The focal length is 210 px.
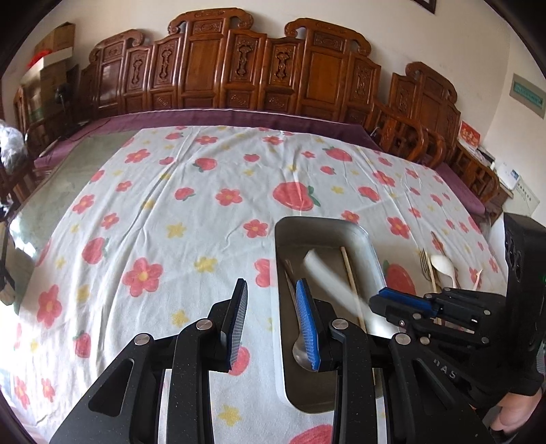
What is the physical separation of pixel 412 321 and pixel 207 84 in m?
1.300

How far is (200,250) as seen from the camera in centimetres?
25.9

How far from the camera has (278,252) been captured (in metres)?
0.269

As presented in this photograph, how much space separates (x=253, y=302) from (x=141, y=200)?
0.253 meters

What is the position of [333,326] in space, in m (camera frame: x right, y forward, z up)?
(0.025, 0.077, -0.038)

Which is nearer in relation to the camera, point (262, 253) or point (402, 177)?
point (262, 253)

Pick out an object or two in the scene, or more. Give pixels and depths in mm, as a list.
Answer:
- metal tray (364, 258): 245 mm
- chopstick (350, 277): 257 mm
- metal spoon (300, 354): 180 mm

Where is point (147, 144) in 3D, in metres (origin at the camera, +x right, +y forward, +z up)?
(-0.322, 0.437, 0.225)

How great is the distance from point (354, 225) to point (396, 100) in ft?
4.211

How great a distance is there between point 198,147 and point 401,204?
481 millimetres

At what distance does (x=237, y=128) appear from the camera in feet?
1.748

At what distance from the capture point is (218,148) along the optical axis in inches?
17.43

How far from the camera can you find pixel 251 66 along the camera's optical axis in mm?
884

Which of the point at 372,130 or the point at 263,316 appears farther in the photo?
the point at 372,130

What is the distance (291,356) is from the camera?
7.35 inches

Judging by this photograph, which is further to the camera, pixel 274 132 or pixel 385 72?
pixel 385 72

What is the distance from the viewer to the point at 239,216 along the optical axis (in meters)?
0.307

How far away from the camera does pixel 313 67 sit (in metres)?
0.888
